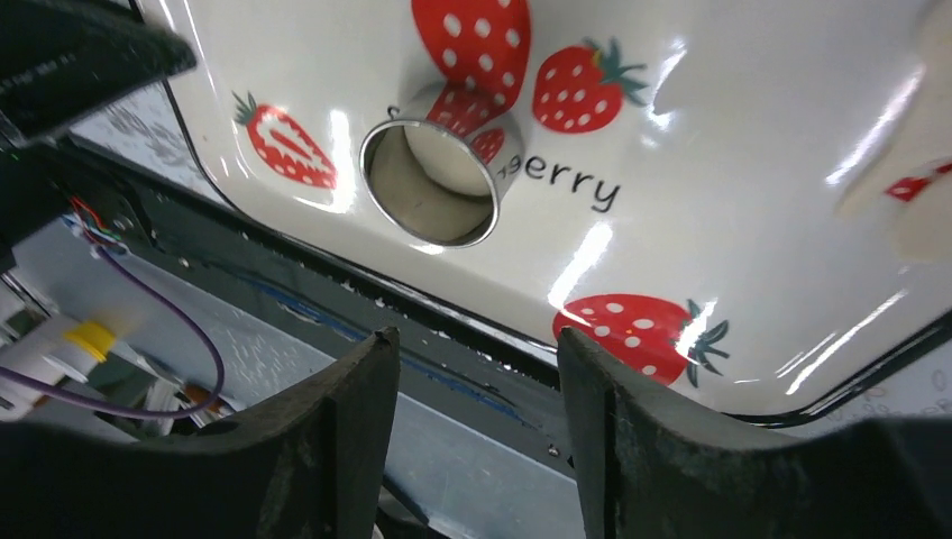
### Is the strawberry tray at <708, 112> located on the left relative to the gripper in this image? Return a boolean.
False

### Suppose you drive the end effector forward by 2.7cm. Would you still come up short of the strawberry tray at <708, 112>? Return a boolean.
True

